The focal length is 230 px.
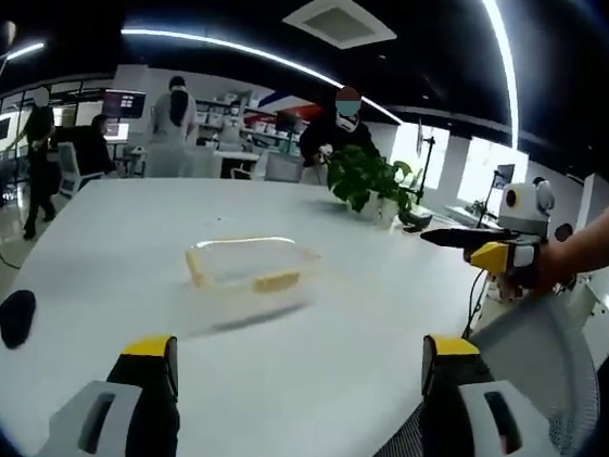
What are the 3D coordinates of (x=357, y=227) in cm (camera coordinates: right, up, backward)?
(18.9, 0.4, -80.6)

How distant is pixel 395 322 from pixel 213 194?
0.770 metres

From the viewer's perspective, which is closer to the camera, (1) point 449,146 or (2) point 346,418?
(2) point 346,418

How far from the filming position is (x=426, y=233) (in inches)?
12.14

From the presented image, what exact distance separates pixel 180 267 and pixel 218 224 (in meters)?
0.230

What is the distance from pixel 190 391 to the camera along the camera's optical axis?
0.162m

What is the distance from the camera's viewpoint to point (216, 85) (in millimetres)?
4386

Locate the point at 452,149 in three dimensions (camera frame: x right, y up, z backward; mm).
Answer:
(3501, 1906, -4429)

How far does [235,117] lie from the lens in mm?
4488

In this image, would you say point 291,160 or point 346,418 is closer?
point 346,418

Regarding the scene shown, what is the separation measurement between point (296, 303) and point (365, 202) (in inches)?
25.63

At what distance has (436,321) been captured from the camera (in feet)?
1.128

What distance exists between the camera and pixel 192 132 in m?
2.517

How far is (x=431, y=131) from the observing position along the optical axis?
4717 mm

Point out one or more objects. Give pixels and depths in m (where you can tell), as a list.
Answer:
- black disc (13, 319)
- white table (100, 251)
- plant (372, 180): 0.842 m
- latches (274, 283): 0.275 m
- container (250, 269): 0.405 m

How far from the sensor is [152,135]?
2074 mm

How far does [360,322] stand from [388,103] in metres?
5.791

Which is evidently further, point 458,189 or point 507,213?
point 458,189
